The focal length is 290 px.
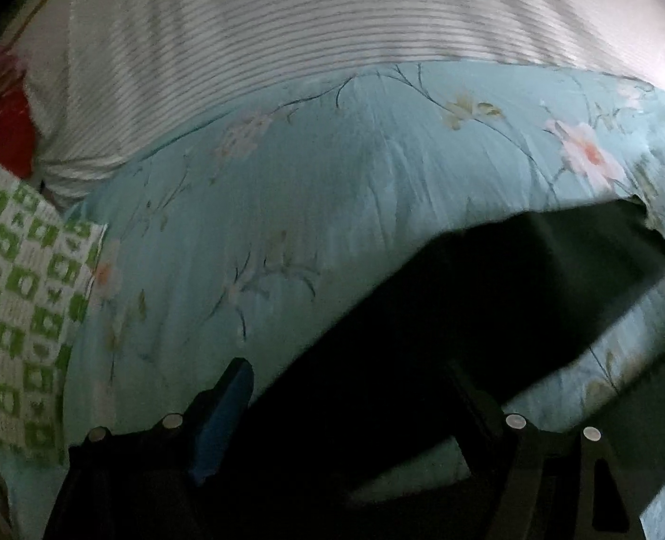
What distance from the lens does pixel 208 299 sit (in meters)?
0.276

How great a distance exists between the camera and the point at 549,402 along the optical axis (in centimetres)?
14.7

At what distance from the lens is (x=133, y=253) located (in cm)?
32.7

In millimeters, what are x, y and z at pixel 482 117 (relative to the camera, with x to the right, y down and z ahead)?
(164, -172, 261)

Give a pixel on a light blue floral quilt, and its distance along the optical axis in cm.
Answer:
[349,166], 28.9 cm

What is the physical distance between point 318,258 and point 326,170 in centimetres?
10.1

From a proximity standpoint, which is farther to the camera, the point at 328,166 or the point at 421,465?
the point at 328,166

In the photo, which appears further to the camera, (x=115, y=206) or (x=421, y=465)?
(x=115, y=206)

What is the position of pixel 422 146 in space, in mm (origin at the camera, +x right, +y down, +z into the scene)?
(86, -120, 253)

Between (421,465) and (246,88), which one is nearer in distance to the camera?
(421,465)

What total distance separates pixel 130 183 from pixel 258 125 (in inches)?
9.45

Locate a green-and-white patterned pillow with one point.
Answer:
(18, 326)

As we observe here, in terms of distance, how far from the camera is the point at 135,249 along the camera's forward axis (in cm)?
32.8

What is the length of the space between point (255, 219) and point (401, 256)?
158mm

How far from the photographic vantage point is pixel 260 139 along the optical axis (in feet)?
1.099

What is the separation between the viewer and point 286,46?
0.282m

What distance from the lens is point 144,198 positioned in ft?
1.171

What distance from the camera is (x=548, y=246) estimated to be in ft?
0.606

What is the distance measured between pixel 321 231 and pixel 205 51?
0.987 ft
